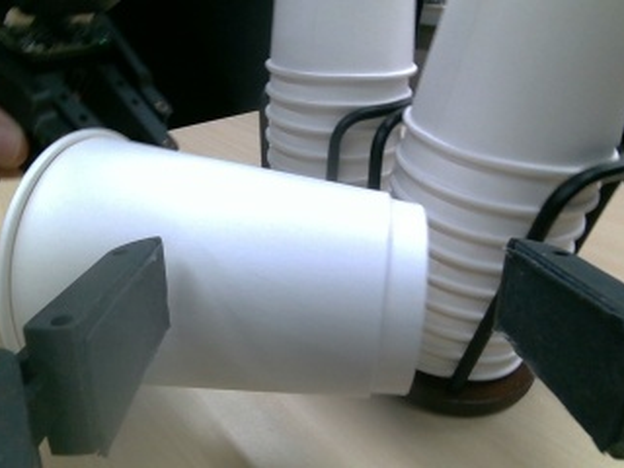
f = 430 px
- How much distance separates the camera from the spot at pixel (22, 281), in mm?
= 113
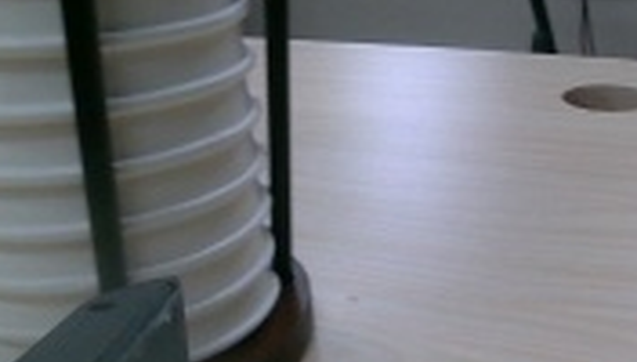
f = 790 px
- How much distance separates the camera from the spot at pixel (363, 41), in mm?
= 1798
